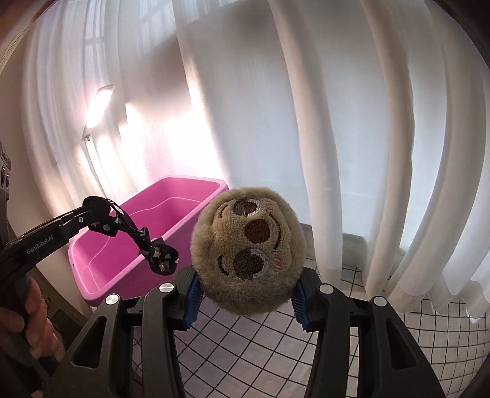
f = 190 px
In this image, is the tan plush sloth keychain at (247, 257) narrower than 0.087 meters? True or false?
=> True.
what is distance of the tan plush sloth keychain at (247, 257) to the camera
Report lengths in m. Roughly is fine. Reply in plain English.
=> The picture puts the tan plush sloth keychain at (247, 257) at a depth of 0.09 meters.
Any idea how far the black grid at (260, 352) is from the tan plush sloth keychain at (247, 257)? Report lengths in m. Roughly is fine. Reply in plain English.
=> The vector from the black grid at (260, 352) to the tan plush sloth keychain at (247, 257) has a length of 0.28 meters.
